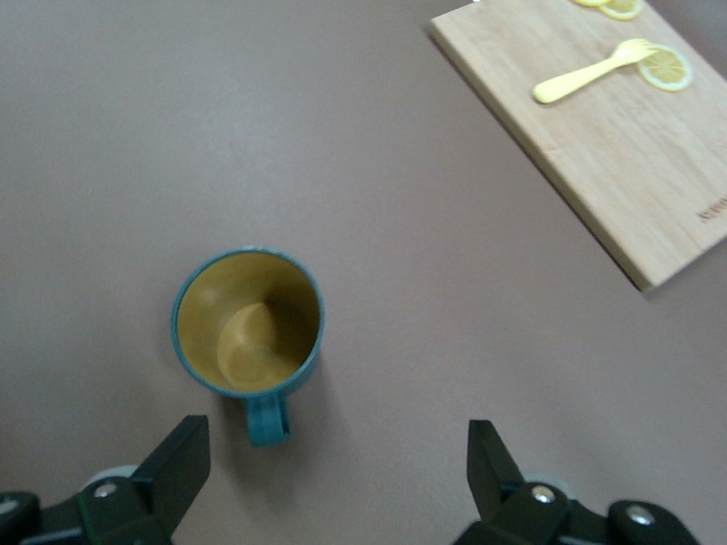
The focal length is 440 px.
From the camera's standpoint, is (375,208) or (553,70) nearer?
(375,208)

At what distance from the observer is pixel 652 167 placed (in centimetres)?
40.7

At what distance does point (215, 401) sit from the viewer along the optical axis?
1.018 ft

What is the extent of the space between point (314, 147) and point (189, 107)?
11.7cm

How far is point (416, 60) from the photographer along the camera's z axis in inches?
17.17

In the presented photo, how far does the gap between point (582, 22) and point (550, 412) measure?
15.96 inches

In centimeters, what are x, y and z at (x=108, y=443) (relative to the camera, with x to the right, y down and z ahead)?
(-17.4, 11.2, 29.4)

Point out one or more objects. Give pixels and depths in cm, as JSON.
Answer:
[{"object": "cup", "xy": [244, 342], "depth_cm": 32.6}]

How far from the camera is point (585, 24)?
18.18 inches

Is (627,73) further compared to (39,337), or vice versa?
(627,73)

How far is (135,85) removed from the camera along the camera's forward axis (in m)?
0.39

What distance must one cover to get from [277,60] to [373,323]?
0.27 meters

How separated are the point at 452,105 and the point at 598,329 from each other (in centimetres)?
24.3

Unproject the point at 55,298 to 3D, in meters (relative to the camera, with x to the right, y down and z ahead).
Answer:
(-0.230, 0.015, 0.322)

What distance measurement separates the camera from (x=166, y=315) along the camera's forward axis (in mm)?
327

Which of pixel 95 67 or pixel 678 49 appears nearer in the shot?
pixel 95 67

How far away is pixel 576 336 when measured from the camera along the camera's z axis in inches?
13.94

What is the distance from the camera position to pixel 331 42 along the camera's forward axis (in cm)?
43.3
